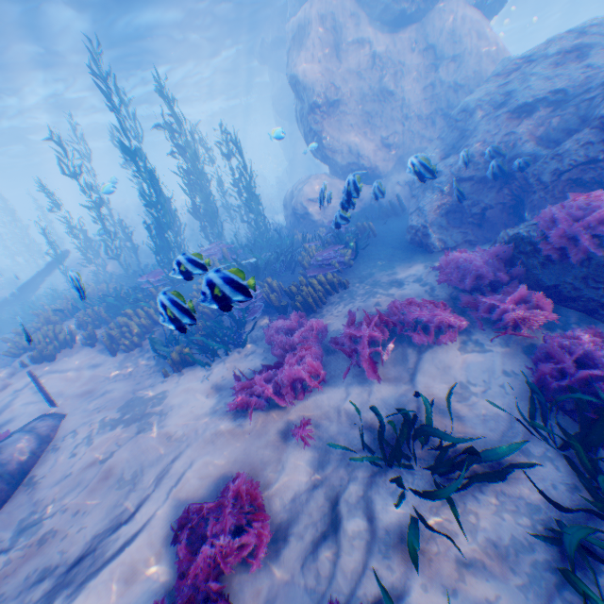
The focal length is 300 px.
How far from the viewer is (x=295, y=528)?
3502mm

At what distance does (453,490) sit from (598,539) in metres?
1.28

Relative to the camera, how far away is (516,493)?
10.7 ft

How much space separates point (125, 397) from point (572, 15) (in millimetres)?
56966

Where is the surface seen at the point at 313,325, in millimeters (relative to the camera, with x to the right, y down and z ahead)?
(260, 509, 6648)

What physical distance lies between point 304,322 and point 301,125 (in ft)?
36.3

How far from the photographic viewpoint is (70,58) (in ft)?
58.8

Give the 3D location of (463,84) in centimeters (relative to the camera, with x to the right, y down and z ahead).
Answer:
(641, -862, 1197)

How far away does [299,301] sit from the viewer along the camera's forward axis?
795cm

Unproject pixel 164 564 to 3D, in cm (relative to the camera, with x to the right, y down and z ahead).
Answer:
(-158, 303, 348)

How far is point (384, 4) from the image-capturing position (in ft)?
40.0

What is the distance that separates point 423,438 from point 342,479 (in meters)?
1.19

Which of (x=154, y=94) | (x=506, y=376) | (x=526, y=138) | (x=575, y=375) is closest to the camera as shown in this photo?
(x=575, y=375)

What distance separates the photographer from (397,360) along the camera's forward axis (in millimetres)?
5332

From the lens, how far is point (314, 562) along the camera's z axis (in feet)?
10.3

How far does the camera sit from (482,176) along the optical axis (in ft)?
26.5

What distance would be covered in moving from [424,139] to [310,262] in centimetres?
817

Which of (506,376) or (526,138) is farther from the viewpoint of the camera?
(526,138)

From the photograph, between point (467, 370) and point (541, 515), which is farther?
point (467, 370)

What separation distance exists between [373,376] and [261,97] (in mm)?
40975

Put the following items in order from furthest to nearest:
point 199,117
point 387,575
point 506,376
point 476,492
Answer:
point 199,117 → point 506,376 → point 476,492 → point 387,575

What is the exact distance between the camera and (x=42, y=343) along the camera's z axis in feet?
28.6

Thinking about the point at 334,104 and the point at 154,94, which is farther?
the point at 154,94
